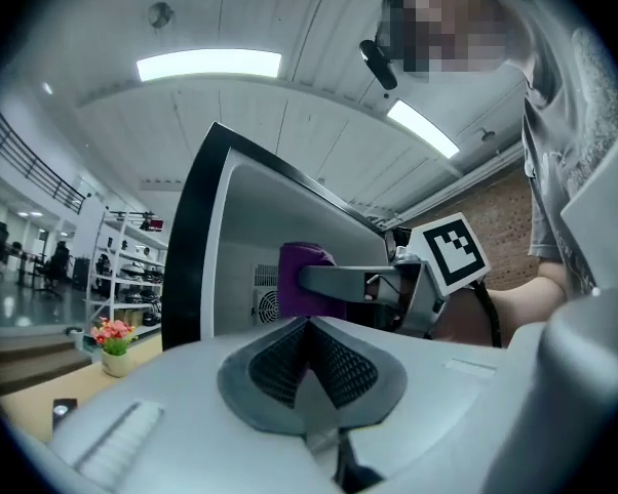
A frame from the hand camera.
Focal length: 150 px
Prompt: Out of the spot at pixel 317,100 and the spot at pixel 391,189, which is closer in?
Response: the spot at pixel 317,100

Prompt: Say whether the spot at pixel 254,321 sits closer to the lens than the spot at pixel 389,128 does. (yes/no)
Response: yes

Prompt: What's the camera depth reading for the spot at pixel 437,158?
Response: 5.3 feet

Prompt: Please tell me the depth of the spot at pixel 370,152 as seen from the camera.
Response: 6.2 feet

